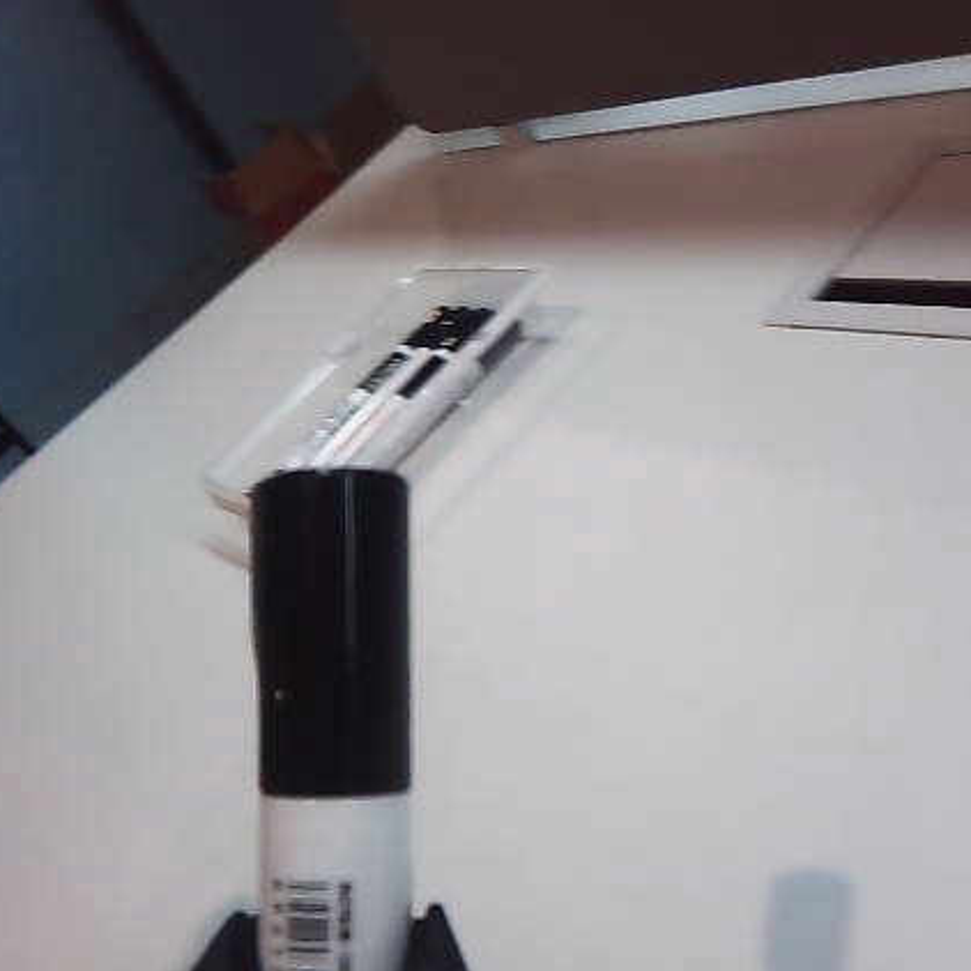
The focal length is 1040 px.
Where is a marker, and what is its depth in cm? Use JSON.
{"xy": [330, 530], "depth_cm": 10.1}
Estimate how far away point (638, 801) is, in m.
0.274
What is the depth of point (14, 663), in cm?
52.3
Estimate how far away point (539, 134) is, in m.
0.662
